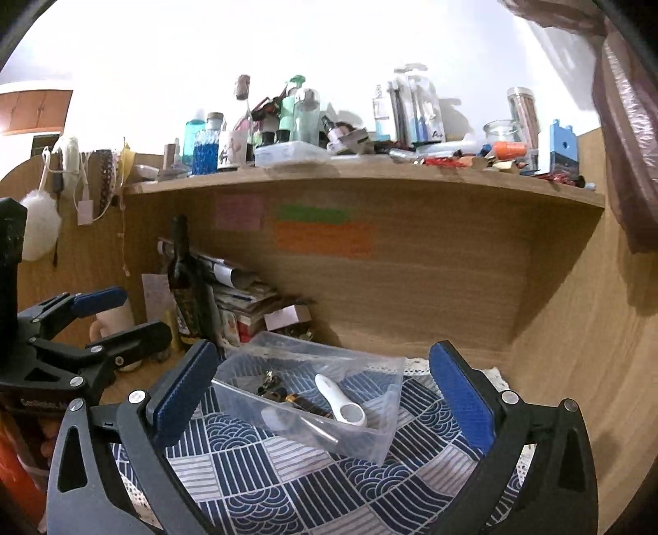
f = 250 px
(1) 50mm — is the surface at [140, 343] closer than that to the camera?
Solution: No.
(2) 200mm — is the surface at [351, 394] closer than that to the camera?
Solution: No.
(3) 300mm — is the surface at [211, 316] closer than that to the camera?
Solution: No.
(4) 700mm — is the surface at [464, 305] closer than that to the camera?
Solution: Yes.
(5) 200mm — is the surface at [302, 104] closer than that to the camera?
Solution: No.
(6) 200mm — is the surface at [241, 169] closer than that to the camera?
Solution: No.
